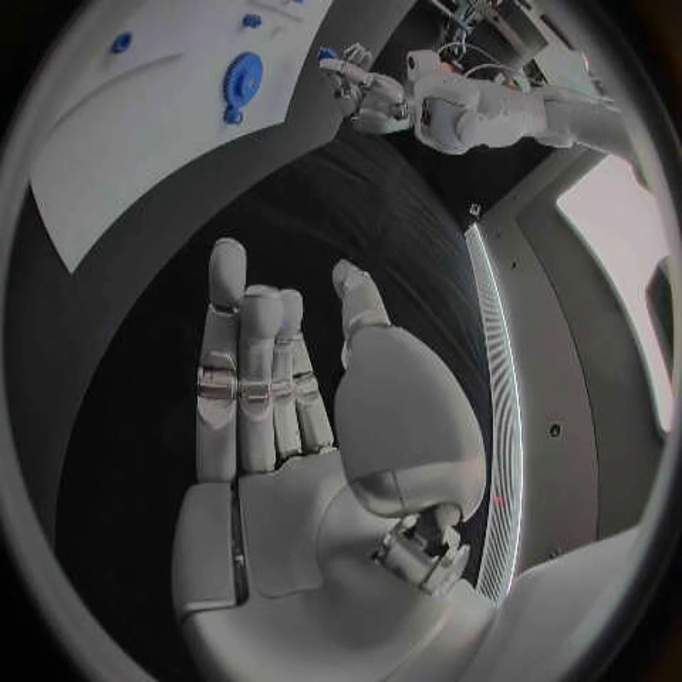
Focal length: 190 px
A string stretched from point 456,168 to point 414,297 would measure 238.5cm.
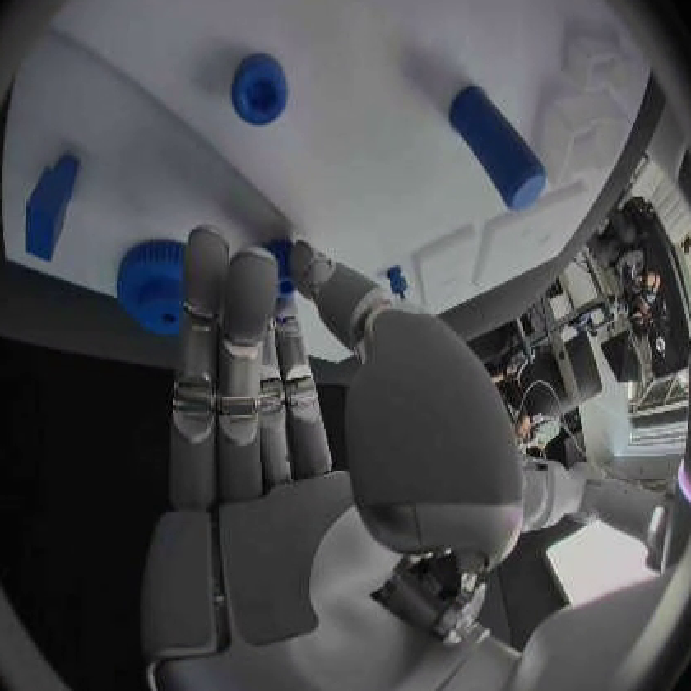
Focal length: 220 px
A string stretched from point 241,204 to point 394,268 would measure 11.8cm.
